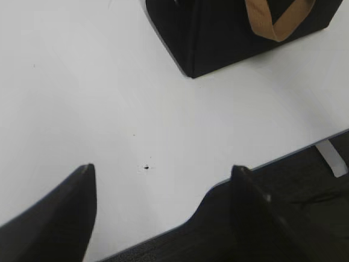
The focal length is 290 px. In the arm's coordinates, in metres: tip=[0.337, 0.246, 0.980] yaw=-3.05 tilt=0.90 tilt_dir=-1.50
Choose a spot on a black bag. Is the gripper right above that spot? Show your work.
Black bag: at (216, 26)
Where the gripper would land: (151, 249)
Error right in the image: about 0.072 m
Error up in the image: about 0.238 m
Image right, in the arm's axes = (cos(yaw), sin(yaw)) = (cos(-3.05), sin(-3.05)) = (-0.996, -0.091)
Image up, in the arm's axes = (-sin(yaw), cos(yaw)) = (0.091, -0.996)
Move = error right * image right + error up * image up = 0.072 * (-0.996, -0.091) + 0.238 * (0.091, -0.996) = (-0.050, -0.244) m
Target = tip + move = (0.337, 0.246) + (-0.050, -0.244) = (0.287, 0.002) m
Length of the move = sqrt((-0.050)^2 + (-0.244)^2) = 0.249 m
Lined up (within 0.02 m)? 0.249 >= 0.02, so no
